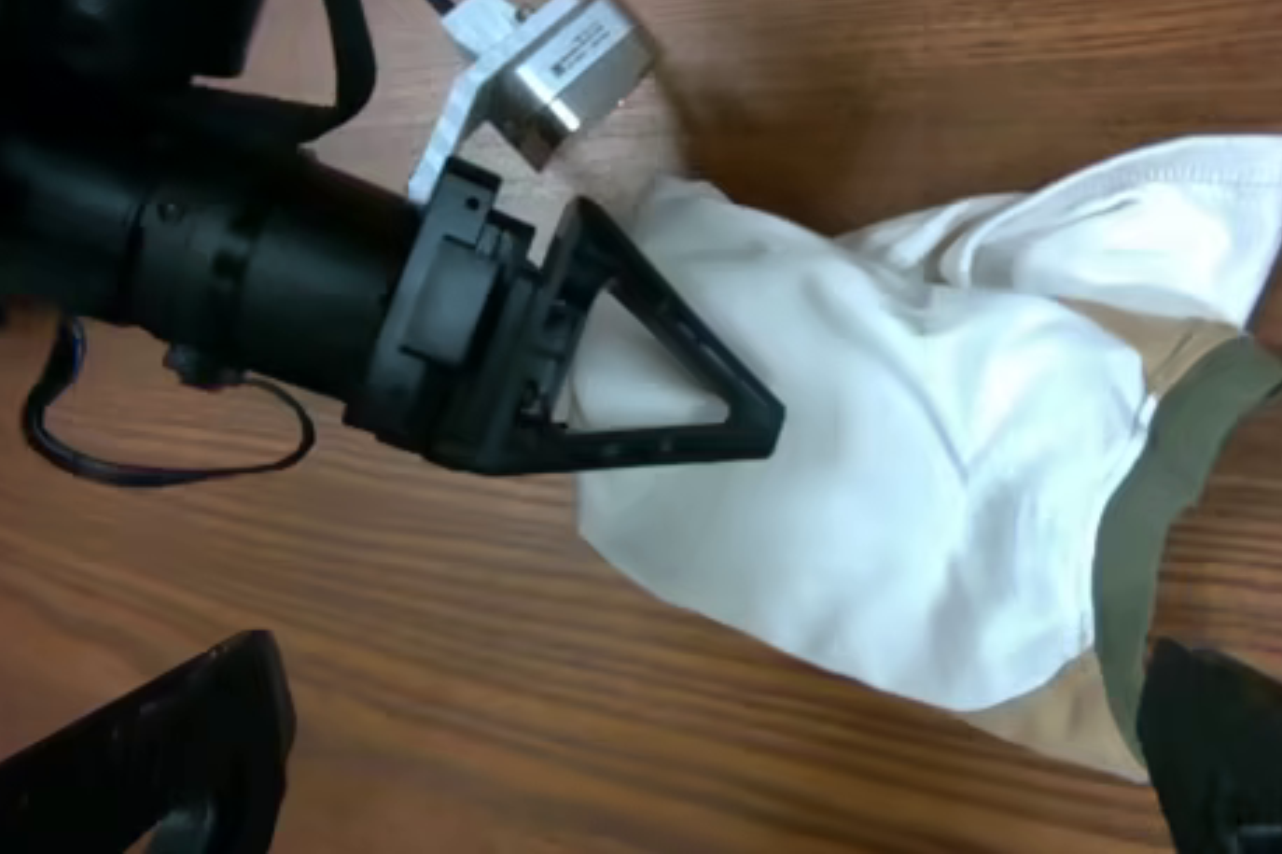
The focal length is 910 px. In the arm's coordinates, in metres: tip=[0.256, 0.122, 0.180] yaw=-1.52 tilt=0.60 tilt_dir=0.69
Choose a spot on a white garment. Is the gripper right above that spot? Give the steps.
White garment: pixel (885, 547)
Where the gripper would land: (958, 505)
Error right in the picture ≈ -0.018 m
Error up in the picture ≈ -0.012 m
Picture right, in the arm's axes = (cos(yaw), sin(yaw)) = (cos(-1.52), sin(-1.52)) = (0.051, -0.999)
Picture up, in the arm's axes = (-sin(yaw), cos(yaw)) = (0.999, 0.051)
Move = error right × picture right + error up × picture up = -0.018 × (0.051, -0.999) + (-0.012) × (0.999, 0.051) = (-0.013, 0.017) m
Target = tip + move = (0.256, 0.122) + (-0.013, 0.017) = (0.243, 0.139) m
Distance to move = √((-0.013)² + 0.017²) = 0.021 m
Lined up (within 0.02 m)? 0.021 ≥ 0.02, so no
